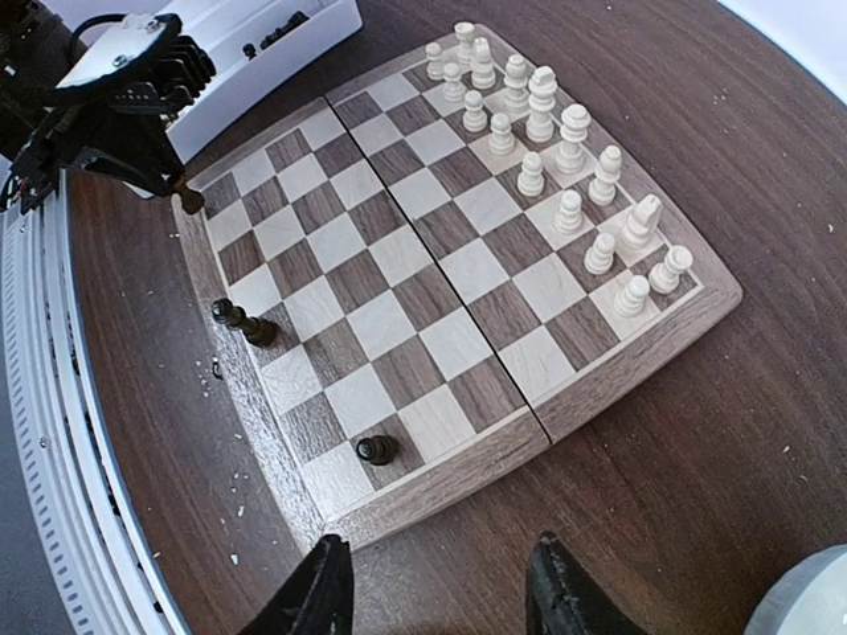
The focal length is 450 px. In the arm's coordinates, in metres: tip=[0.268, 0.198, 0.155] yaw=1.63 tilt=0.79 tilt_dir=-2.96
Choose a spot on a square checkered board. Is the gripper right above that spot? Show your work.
Square checkered board: pixel (437, 283)
Going straight down, the gripper lands at: (472, 511)
Offset right in the picture ≈ -0.013 m
Offset up in the picture ≈ 0.121 m
Picture right, in the arm's axes = (cos(yaw), sin(yaw)) = (cos(1.63), sin(1.63)) = (-0.059, 0.998)
Picture up, in the arm's axes = (-sin(yaw), cos(yaw)) = (-0.998, -0.059)
Move = offset right × picture right + offset up × picture up = -0.013 × (-0.059, 0.998) + 0.121 × (-0.998, -0.059) = (-0.120, -0.020) m
Target = tip + move = (0.268, 0.198) + (-0.120, -0.020) = (0.148, 0.178) m
Length of the move = √((-0.120)² + (-0.020)²) = 0.122 m
Lined up (within 0.02 m)? 0.122 ≥ 0.02, so no
